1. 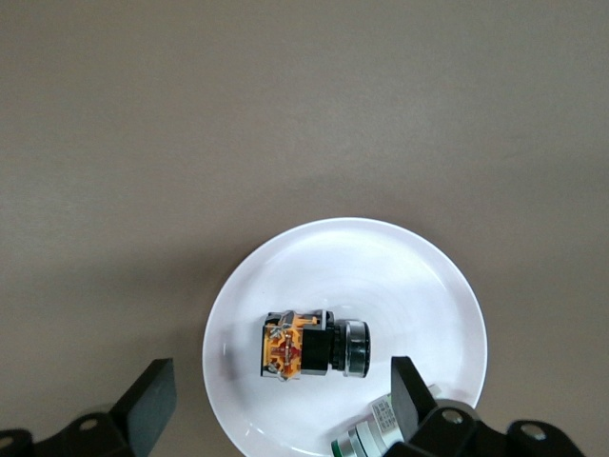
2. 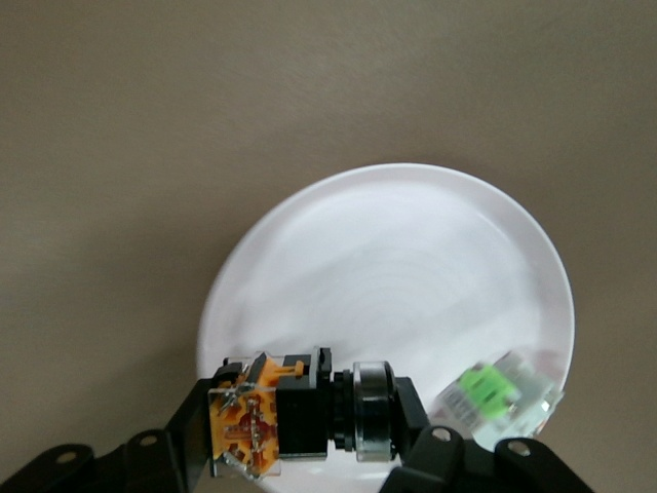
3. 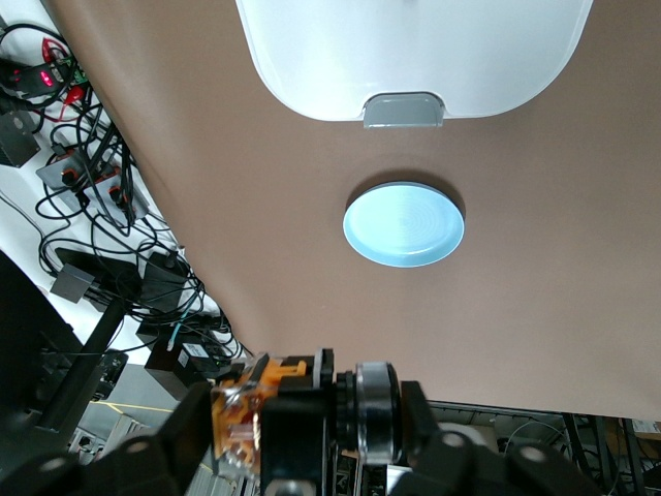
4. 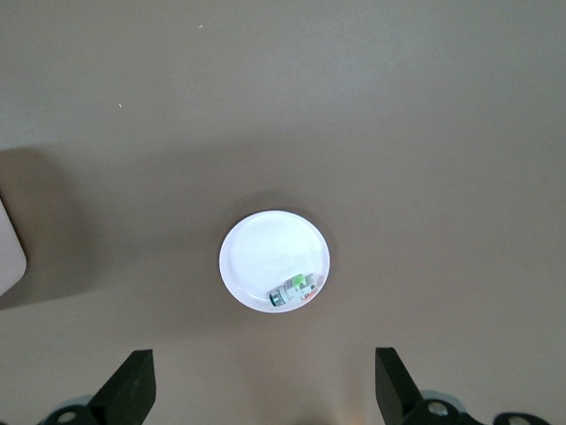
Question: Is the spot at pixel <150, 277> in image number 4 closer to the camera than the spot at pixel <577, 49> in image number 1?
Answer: No.

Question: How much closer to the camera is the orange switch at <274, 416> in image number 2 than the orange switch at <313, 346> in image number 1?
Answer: 3.5 inches.

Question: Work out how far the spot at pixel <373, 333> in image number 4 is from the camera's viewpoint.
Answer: About 27.0 inches.

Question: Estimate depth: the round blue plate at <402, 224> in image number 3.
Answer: About 25.6 inches.

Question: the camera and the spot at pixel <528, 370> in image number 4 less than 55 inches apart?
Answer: Yes.

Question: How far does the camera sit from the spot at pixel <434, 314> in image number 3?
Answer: About 33.4 inches.

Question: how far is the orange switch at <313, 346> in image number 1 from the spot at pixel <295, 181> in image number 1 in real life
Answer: About 4.2 inches.

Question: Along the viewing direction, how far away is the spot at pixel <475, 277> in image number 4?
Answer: About 25.9 inches.

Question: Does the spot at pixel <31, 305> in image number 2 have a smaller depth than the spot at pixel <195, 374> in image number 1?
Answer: Yes.

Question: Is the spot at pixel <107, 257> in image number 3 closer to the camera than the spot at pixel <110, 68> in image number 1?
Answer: No.

